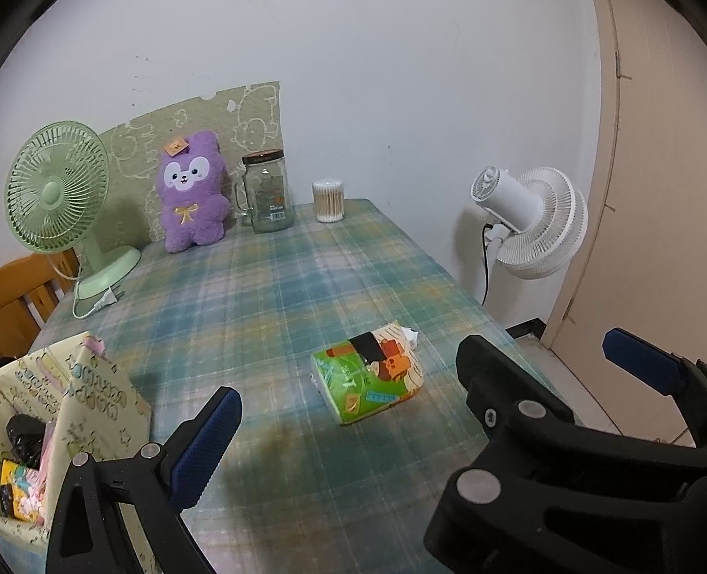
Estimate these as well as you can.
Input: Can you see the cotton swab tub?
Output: yes
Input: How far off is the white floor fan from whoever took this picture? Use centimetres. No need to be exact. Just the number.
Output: 55
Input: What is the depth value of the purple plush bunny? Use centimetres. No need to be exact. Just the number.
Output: 43
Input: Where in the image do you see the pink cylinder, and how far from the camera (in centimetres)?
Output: not in view
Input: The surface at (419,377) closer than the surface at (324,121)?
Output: yes
